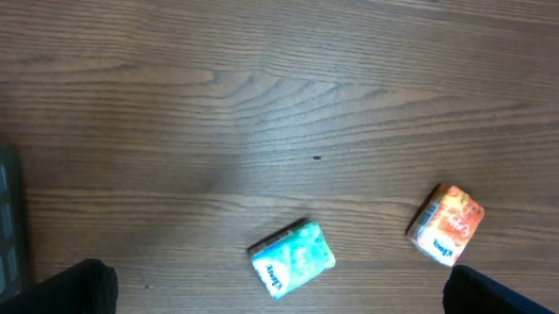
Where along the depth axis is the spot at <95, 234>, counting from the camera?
33.4 cm

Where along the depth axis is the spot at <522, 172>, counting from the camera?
41.8 cm

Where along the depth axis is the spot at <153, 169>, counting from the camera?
34.0 cm

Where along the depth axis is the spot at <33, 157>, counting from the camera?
32.0 cm

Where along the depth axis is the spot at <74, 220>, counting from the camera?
33.0 cm

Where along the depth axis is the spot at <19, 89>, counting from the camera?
31.5 cm

